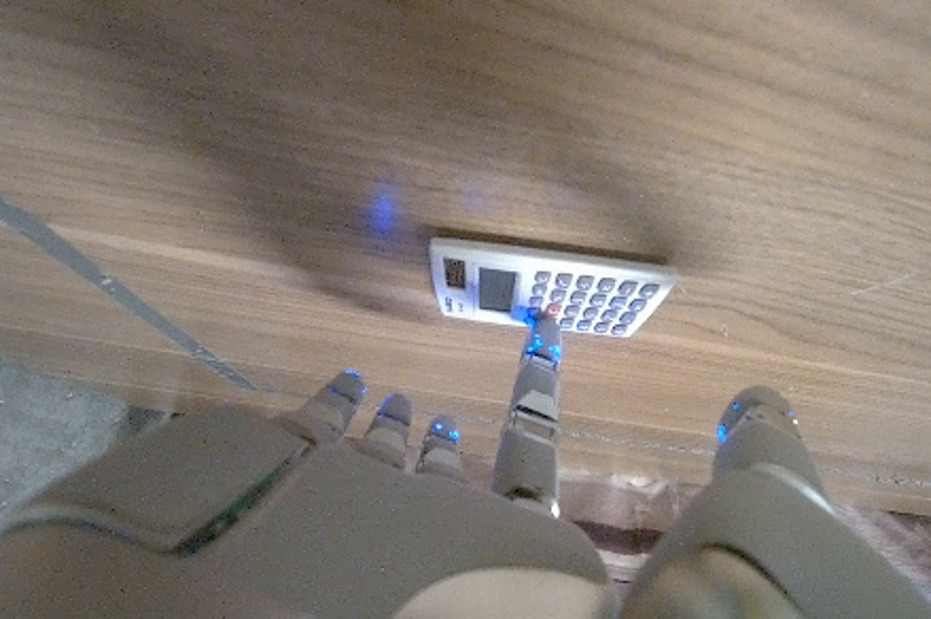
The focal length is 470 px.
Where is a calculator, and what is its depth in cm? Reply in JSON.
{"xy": [503, 283], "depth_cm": 17.1}
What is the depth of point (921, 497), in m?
0.610
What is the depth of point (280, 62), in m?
0.102
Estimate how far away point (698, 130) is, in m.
0.106
